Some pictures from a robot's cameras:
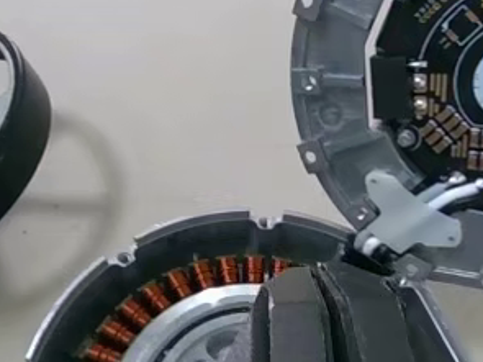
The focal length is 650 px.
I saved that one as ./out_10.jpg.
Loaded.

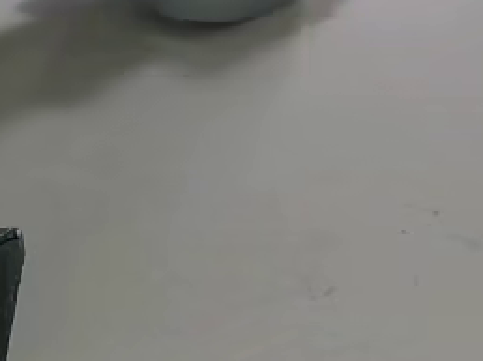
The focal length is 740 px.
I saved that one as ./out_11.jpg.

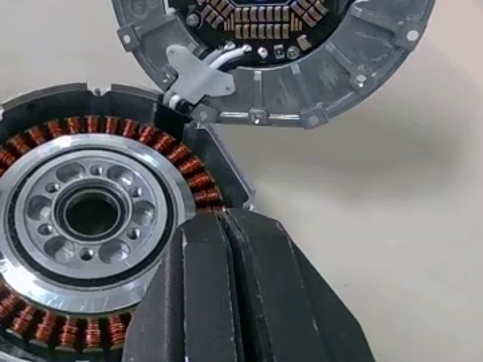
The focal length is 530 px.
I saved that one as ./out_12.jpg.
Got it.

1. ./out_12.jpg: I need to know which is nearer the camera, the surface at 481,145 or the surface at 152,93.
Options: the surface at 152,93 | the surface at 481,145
the surface at 152,93
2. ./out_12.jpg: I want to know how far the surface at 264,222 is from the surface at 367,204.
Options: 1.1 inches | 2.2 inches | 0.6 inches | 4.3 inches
4.3 inches
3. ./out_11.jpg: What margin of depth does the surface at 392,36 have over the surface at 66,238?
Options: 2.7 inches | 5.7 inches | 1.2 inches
2.7 inches
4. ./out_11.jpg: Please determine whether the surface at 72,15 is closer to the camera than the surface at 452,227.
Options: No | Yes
No
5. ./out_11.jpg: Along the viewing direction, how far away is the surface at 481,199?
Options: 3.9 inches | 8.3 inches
8.3 inches
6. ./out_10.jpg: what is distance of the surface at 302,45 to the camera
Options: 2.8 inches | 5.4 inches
5.4 inches
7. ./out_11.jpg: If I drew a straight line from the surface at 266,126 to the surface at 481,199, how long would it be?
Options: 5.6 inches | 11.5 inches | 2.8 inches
2.8 inches
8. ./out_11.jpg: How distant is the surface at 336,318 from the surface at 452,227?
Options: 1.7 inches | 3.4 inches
1.7 inches
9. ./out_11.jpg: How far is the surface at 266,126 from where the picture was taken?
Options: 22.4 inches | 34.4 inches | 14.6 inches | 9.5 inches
9.5 inches
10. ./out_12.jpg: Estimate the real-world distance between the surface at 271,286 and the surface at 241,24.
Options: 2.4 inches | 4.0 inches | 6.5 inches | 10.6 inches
4.0 inches
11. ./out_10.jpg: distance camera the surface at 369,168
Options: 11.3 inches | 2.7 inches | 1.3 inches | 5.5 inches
5.5 inches
